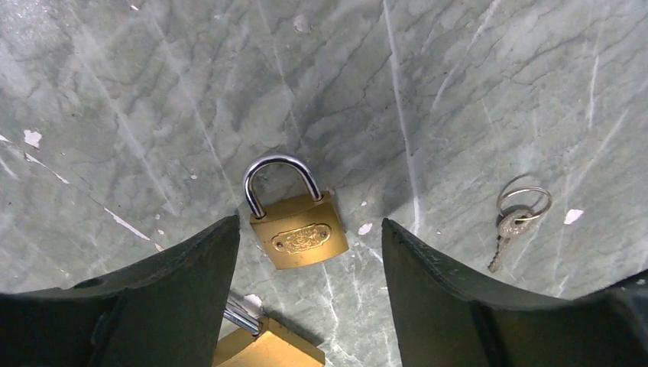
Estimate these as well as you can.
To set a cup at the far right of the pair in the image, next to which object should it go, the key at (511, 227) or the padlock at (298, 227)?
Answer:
The key.
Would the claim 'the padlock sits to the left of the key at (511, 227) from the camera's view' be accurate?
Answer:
Yes.
